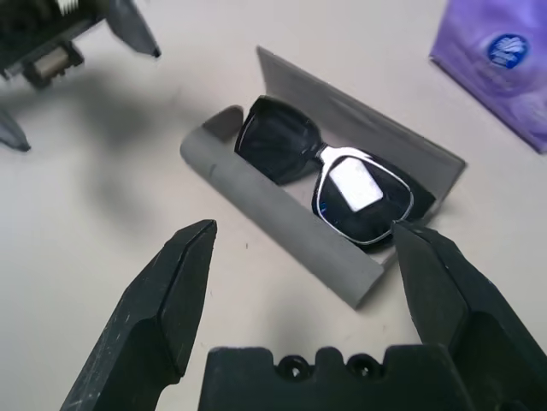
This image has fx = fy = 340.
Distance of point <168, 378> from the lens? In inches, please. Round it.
approximately 3 inches
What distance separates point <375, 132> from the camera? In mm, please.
approximately 195 millimeters
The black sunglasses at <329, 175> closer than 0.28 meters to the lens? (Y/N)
Y
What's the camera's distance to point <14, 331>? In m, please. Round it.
approximately 0.19 meters
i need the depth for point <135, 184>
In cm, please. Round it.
approximately 23 centimeters
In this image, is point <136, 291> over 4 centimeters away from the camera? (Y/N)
Y
